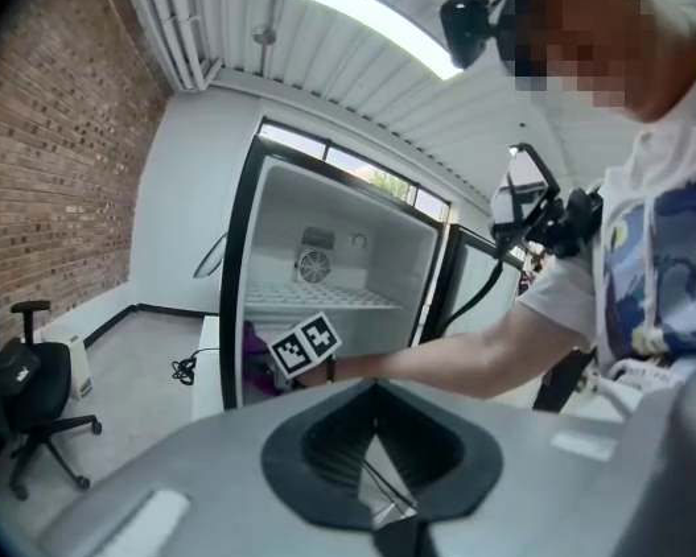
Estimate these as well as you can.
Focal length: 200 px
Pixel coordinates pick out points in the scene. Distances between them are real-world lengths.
Distance (the point at (384, 209), the point at (390, 174)): 3073 mm
the point at (481, 166) camera range: 2335 mm
proximity winner the point at (196, 184) vs the point at (390, 174): the point at (196, 184)
depth of the point at (461, 305): 401 mm
depth at the point at (222, 405): 328 mm
viewer distance to the point at (382, 234): 516 mm
the point at (384, 209) range from camera: 307 mm
measured distance the point at (461, 305) to the point at (382, 234): 269 mm
